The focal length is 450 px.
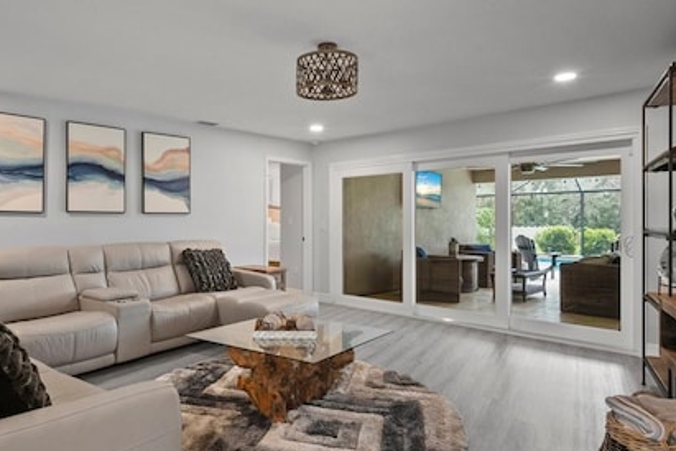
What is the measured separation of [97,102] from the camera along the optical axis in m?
4.19

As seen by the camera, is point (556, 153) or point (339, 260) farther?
point (339, 260)

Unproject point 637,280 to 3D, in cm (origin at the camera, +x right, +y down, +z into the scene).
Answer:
(262, 50, 452)

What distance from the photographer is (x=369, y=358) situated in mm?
3994

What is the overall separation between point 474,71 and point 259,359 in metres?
2.73

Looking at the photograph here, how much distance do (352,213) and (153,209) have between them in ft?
9.33

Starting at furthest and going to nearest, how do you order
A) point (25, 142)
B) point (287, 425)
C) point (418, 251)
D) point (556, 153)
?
1. point (418, 251)
2. point (556, 153)
3. point (25, 142)
4. point (287, 425)

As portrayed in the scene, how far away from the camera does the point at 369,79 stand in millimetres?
3832

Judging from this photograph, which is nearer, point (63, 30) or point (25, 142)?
point (63, 30)

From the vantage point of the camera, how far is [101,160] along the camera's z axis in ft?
14.3

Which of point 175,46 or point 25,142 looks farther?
point 25,142

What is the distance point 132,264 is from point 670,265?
4252 millimetres

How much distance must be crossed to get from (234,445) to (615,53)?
11.7ft

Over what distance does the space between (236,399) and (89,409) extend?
1.63 m

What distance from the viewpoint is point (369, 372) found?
11.6 ft

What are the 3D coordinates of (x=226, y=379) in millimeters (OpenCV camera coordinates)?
(-836, 1132, 3234)

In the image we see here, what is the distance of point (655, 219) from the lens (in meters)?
4.46

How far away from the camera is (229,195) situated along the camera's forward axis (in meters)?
5.76

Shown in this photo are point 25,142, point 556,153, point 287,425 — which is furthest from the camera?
point 556,153

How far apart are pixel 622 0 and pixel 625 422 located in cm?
210

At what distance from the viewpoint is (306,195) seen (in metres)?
6.86

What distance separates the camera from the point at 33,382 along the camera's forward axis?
1.40 metres

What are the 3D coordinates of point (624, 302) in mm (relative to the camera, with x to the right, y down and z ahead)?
(2558, 706, 4592)
